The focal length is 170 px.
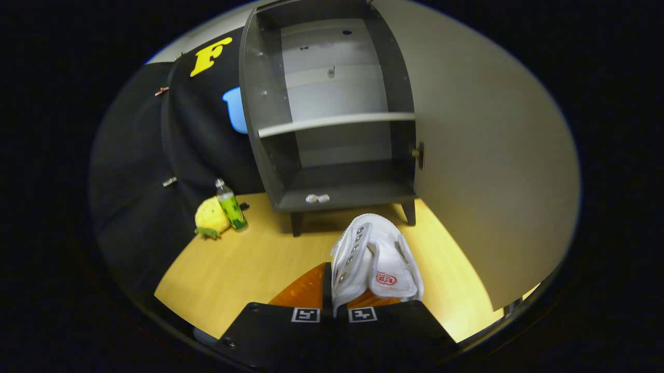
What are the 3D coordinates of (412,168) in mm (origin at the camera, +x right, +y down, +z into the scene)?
(179, -67, 369)

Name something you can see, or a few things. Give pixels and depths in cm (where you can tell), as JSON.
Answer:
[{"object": "white shoe", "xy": [376, 259]}, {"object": "green bottle", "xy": [231, 206], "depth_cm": 45.9}, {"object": "yellow plush toy", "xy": [210, 217], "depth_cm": 45.4}, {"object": "door", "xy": [482, 155]}, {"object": "shelf", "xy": [334, 122], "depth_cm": 30.6}, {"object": "cabinet", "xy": [332, 197], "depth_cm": 39.8}]

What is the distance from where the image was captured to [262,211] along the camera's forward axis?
618 mm

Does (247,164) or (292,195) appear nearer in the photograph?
(292,195)

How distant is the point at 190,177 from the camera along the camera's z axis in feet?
2.151

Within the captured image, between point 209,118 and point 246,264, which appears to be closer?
point 246,264

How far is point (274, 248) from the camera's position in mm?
414

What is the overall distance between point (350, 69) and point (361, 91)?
0.367 feet

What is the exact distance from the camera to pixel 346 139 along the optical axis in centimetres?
59.3

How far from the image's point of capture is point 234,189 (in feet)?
2.499

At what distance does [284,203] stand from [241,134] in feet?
1.656

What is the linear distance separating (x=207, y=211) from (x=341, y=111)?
1.999 feet

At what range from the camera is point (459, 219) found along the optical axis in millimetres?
198

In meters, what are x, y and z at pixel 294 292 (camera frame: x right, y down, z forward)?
(-0.026, 0.071, 0.087)

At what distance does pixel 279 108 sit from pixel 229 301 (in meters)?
0.602

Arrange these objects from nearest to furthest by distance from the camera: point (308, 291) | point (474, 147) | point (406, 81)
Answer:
point (308, 291) < point (474, 147) < point (406, 81)

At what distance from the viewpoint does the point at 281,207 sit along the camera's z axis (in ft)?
1.244

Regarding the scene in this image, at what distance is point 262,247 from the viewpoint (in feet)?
1.393
